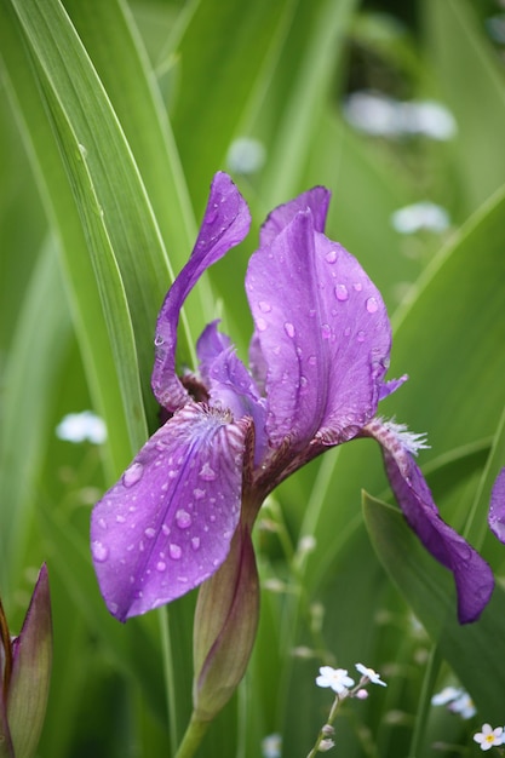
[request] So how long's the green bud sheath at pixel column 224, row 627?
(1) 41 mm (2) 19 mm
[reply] (1)
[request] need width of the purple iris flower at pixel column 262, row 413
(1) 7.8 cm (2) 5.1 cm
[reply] (1)
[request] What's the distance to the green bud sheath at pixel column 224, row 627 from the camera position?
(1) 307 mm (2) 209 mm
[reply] (1)
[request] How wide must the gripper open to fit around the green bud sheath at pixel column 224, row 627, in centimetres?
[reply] 1.2 cm
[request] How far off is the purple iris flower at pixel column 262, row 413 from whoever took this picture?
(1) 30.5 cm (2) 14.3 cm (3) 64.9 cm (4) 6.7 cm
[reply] (1)
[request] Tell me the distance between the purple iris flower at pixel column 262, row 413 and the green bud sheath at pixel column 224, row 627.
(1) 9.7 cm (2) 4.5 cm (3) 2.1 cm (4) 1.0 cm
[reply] (2)
